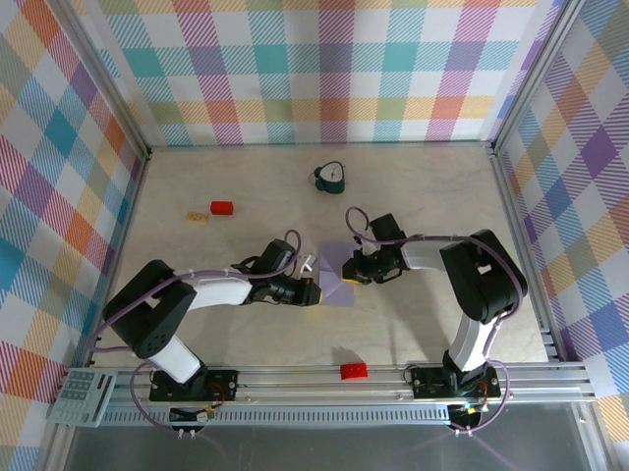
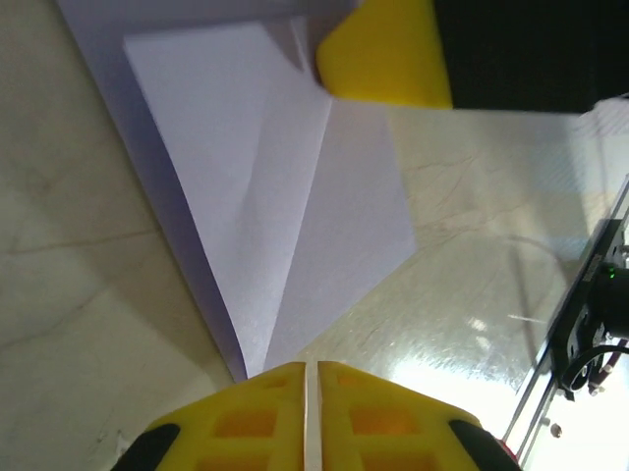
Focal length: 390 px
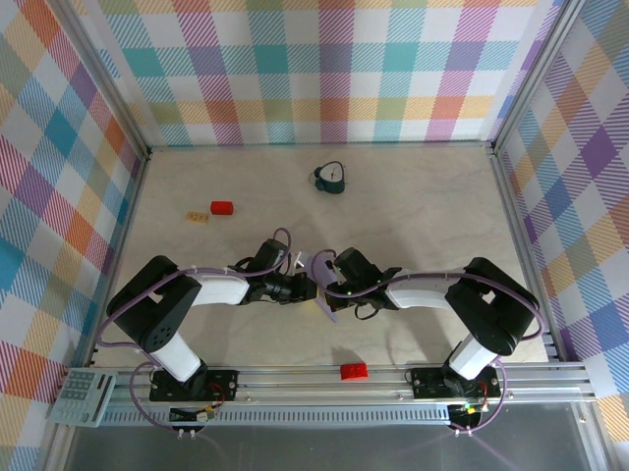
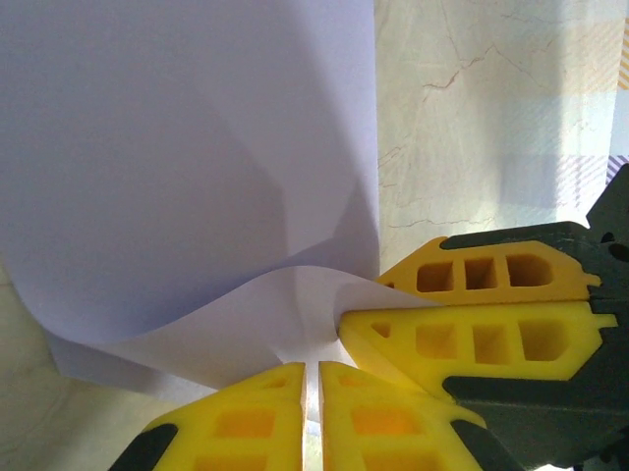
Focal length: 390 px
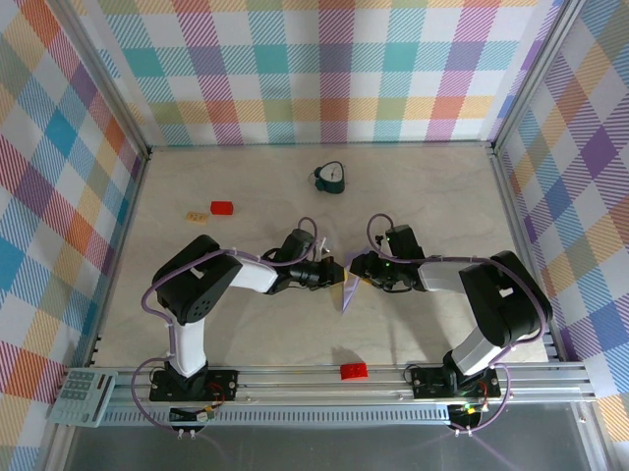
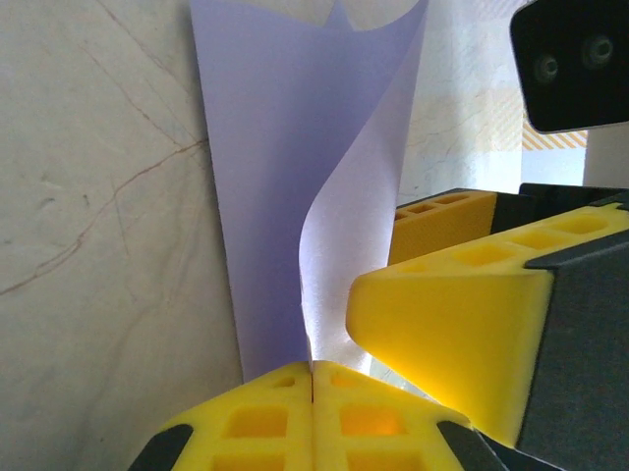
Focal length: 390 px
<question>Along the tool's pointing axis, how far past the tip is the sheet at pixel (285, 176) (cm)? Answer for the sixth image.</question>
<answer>about 2.1 cm</answer>
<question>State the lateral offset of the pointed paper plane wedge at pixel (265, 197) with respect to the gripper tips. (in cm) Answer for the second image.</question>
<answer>left 1.3 cm</answer>
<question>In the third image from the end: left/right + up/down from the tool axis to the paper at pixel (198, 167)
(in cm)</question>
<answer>left 2.3 cm, then up 5.1 cm</answer>
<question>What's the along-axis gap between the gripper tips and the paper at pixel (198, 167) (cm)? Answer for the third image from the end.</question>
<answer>about 0.9 cm</answer>
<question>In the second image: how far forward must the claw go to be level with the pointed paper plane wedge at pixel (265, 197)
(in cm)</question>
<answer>about 3.7 cm</answer>
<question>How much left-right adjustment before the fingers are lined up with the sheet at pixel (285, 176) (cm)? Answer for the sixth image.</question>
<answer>left 0.6 cm</answer>
